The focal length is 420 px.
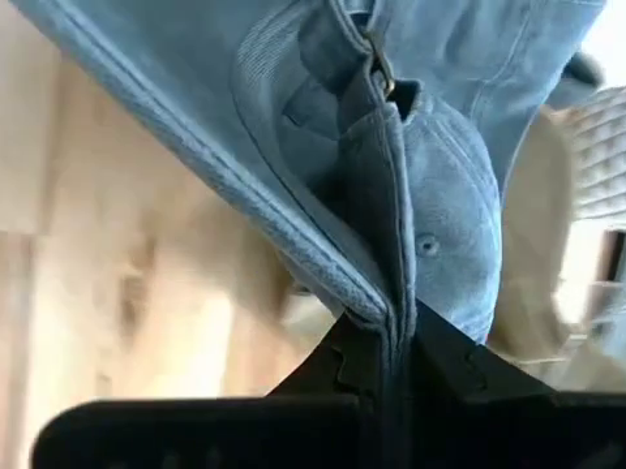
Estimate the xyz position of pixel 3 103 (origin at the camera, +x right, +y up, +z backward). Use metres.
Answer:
(-0.121, 0.052, -0.176)

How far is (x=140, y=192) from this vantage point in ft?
0.67

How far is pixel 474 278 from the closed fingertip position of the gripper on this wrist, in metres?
0.04

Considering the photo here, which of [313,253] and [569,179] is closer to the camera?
[313,253]

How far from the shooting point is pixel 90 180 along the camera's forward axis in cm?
19.3

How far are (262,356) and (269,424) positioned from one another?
0.22 metres

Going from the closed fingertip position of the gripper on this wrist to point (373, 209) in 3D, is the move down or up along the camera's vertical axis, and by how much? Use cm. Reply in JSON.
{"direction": "up", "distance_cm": 2.5}

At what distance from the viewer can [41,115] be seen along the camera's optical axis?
0.597 feet

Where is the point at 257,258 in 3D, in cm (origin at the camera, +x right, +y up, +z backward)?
(-3.0, -1.3, -23.5)

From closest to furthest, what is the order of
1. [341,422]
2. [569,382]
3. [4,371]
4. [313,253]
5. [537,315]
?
1. [341,422]
2. [313,253]
3. [4,371]
4. [537,315]
5. [569,382]

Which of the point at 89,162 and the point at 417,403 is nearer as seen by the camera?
the point at 417,403

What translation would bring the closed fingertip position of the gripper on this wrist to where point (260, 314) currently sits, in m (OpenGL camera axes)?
(-0.049, -0.026, -0.132)

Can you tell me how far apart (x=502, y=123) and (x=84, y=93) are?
180mm

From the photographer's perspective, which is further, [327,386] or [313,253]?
[313,253]

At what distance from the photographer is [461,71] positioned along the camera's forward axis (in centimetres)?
17.0

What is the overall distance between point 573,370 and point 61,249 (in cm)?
39.7

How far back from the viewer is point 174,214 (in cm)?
21.2

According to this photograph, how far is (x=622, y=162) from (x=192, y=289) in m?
0.33

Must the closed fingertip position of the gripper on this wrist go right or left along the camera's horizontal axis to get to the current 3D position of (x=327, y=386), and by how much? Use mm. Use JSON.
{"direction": "left", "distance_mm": 18}

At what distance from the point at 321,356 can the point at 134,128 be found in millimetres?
168

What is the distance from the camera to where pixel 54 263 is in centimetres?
19.0

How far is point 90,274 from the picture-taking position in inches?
7.76

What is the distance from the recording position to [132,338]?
0.684ft

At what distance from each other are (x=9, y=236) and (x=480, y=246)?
0.602 feet

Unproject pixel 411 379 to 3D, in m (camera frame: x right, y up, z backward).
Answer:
(0.018, -0.027, -0.077)

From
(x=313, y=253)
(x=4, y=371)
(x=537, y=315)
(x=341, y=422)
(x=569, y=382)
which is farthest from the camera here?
(x=569, y=382)

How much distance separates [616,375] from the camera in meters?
0.35
